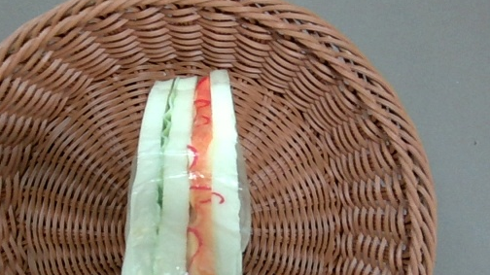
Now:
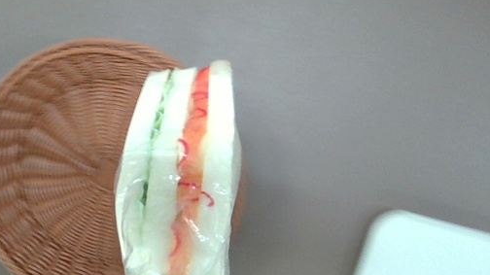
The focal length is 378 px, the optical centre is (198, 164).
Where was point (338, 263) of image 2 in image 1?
out of view
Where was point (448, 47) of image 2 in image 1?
out of view
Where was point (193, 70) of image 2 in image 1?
moved
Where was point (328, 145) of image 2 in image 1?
out of view
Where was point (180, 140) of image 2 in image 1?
moved
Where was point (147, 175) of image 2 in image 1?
moved
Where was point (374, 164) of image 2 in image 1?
out of view
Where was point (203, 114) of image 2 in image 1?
moved
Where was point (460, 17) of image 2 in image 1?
out of view
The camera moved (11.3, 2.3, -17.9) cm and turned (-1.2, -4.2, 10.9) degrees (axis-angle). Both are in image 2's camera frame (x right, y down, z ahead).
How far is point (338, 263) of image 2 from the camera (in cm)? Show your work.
In image 1: out of view, so can't triangulate
Depth by eye: about 45.3 cm
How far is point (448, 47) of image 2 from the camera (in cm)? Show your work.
In image 1: out of view, so can't triangulate
Depth by eye: about 41.4 cm
